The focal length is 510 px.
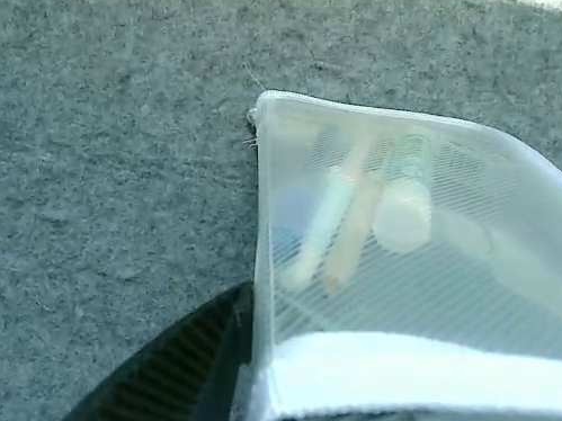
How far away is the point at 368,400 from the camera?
8.5 centimetres

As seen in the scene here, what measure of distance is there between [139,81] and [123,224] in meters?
0.08

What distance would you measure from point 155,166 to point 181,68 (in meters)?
0.05

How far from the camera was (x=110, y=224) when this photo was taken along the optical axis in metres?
0.27

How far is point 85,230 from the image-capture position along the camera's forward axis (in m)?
0.27

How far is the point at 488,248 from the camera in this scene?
0.24m

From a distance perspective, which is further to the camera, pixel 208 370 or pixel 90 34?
pixel 90 34

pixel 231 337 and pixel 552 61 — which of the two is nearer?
pixel 231 337

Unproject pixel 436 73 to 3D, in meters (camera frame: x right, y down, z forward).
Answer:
(0.083, -0.073, 0.277)

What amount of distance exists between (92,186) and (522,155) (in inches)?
8.97

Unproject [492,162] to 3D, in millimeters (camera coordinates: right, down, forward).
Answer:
(108, -24, 263)

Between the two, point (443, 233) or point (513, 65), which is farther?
point (513, 65)

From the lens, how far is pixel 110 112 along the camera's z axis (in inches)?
10.52

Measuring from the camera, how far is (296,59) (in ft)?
0.90

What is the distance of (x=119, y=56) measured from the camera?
0.876ft

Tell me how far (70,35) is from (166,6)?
0.05 m

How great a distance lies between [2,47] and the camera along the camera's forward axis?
263mm
